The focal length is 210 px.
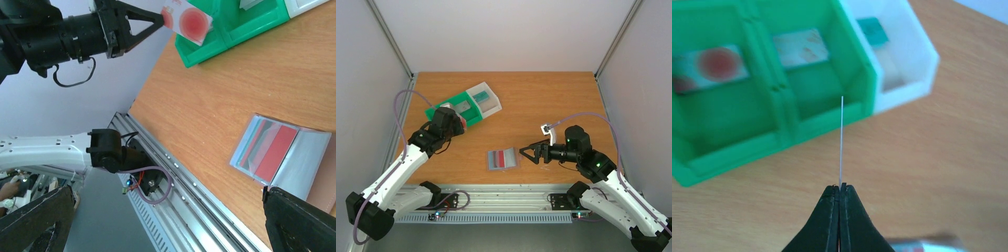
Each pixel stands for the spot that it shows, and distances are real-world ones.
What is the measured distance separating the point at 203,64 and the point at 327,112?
303mm

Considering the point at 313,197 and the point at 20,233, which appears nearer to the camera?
the point at 20,233

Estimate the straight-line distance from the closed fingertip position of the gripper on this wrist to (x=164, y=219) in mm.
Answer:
366

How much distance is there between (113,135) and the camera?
1.573ft

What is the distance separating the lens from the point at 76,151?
0.437 meters

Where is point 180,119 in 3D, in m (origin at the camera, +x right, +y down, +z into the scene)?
(0.035, -0.012, 0.508)

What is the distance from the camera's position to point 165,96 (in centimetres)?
59.5

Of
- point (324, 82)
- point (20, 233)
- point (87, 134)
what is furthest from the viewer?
point (87, 134)

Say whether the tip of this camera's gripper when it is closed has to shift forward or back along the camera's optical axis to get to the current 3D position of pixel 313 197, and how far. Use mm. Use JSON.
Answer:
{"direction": "forward", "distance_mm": 159}

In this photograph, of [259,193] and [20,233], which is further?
[259,193]

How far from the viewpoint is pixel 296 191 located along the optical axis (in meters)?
0.252

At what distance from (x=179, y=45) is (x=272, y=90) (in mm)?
250

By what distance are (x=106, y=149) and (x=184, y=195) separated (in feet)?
0.628

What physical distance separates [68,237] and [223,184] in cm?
62.7

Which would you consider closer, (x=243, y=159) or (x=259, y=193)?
(x=259, y=193)

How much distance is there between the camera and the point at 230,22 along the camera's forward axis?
1.434 ft

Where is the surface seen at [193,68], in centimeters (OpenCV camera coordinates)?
(7.1, -14.9, 54.5)

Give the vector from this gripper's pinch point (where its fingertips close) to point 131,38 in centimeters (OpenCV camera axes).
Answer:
(-5.2, -16.0, 20.4)

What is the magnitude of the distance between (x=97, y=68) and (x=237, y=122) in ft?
1.718

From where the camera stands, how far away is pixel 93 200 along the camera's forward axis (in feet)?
2.236

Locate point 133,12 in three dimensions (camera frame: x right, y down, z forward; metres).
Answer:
(-0.048, -0.164, 0.300)

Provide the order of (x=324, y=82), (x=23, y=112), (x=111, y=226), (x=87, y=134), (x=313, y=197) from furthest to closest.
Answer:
(x=23, y=112) → (x=111, y=226) → (x=87, y=134) → (x=324, y=82) → (x=313, y=197)

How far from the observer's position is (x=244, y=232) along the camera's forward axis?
0.306m

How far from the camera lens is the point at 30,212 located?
0.067 meters

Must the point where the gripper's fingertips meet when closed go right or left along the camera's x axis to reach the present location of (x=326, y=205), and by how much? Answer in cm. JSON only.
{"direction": "right", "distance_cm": 18.8}

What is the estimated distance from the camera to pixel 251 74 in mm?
399
